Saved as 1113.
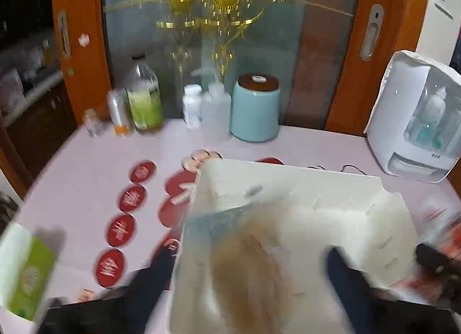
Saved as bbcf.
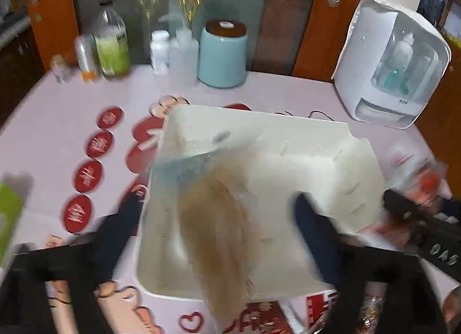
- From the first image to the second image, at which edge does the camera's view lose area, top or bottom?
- top
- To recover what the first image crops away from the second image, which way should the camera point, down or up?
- down
